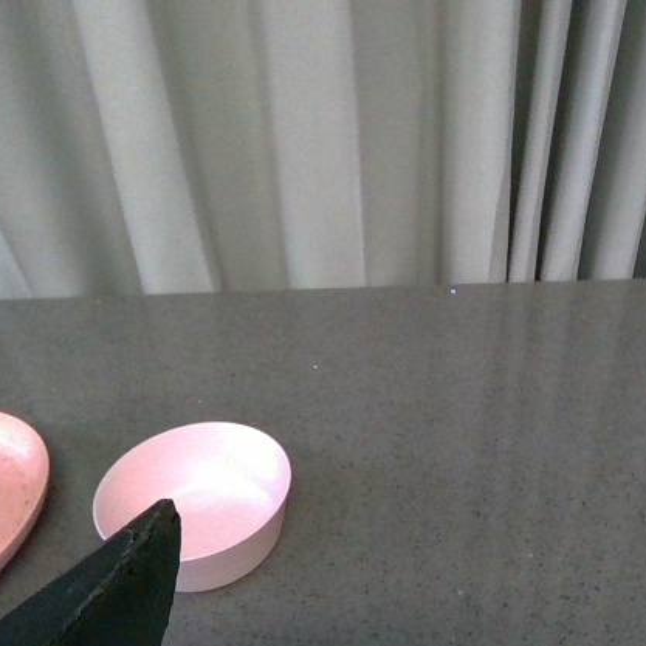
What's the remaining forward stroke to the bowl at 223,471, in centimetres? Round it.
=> Roughly 28 centimeters
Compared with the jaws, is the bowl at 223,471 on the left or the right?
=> Left
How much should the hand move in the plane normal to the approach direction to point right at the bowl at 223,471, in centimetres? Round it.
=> Left: 13 centimeters, down: 21 centimeters
